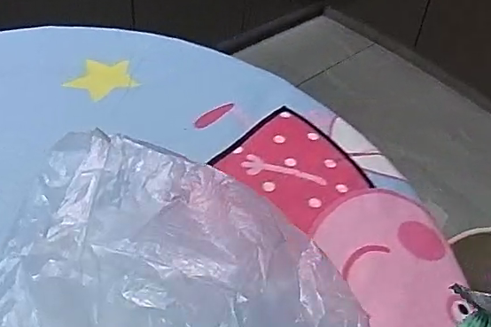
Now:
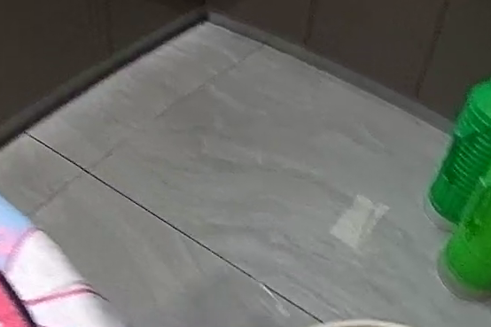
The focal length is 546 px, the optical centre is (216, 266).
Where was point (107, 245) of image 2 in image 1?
hidden
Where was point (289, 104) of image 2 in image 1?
[397, 98]
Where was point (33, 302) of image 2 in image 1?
[352, 154]
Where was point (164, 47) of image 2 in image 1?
[285, 33]
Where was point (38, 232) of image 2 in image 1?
[339, 117]
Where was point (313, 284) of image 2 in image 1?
hidden
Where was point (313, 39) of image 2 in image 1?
[421, 44]
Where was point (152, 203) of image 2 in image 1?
hidden
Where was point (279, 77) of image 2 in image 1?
[388, 74]
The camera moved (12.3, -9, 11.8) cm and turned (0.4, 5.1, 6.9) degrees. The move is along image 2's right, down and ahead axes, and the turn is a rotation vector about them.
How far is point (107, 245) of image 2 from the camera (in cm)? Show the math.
Match in image 1: hidden, so can't triangulate
Depth by eye ~ 95.2 cm
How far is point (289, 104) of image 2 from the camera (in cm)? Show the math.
Match in image 1: (397, 98)
Lens distortion: too large to triangulate
Depth by eye ~ 121.1 cm
